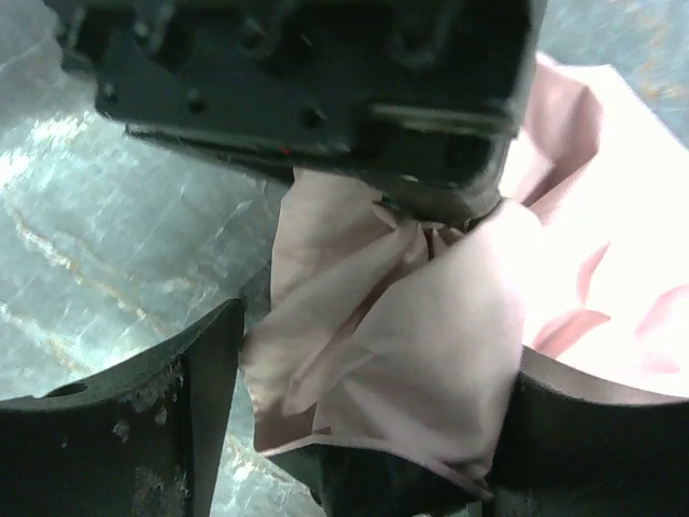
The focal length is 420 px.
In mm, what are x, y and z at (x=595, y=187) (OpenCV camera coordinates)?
(91, -26, 151)

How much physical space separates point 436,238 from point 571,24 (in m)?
0.13

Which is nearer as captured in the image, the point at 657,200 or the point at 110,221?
the point at 110,221

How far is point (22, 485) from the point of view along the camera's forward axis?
0.168ft

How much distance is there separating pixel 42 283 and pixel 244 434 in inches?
3.57

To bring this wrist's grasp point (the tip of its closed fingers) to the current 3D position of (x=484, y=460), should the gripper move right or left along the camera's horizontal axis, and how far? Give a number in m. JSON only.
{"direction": "right", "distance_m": 0.032}

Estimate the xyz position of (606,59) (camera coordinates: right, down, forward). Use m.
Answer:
(0.113, -0.086, 0.179)

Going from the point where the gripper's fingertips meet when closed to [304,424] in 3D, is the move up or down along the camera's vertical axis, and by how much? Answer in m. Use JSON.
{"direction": "down", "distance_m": 0.030}

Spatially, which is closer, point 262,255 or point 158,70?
point 158,70

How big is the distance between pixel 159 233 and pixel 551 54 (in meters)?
0.17

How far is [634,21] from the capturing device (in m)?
0.18

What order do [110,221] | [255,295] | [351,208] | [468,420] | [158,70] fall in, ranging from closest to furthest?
[158,70]
[468,420]
[351,208]
[110,221]
[255,295]

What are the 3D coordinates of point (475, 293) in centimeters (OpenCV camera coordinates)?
(2.9, 0.7, 9.3)

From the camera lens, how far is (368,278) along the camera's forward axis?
0.11 m

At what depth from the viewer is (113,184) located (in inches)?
5.23

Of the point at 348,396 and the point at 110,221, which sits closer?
the point at 348,396

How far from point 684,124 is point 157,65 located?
238 millimetres

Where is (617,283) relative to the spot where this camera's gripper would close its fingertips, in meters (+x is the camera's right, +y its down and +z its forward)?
(0.108, -0.008, 0.012)

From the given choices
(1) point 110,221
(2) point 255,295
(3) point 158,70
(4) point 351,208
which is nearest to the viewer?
(3) point 158,70

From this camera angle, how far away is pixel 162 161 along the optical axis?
135 mm

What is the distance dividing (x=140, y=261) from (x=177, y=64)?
9.4 cm

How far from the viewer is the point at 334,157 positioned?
0.06 m

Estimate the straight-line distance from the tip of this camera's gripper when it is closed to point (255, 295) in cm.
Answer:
3.1

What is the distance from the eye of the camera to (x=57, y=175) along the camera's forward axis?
0.13 metres

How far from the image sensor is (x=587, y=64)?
176 mm

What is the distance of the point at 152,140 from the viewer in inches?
3.70
